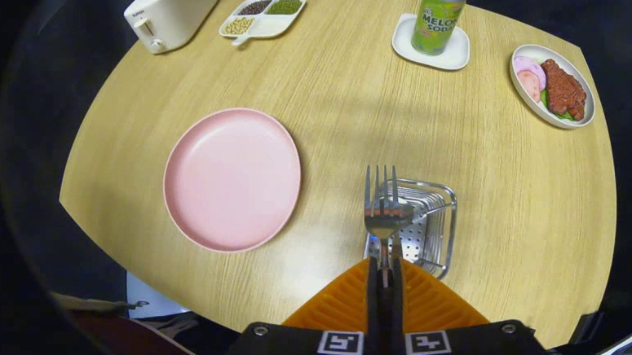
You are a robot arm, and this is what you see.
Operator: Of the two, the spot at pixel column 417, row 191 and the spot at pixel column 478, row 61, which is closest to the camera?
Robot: spot at pixel column 417, row 191
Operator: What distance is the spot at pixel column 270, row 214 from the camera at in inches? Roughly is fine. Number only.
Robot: 13
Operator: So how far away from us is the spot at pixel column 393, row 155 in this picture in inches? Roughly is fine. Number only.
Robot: 13
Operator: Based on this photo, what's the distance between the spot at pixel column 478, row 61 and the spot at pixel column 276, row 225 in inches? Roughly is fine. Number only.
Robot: 17
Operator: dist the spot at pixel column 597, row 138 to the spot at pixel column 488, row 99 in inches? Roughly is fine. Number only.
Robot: 10
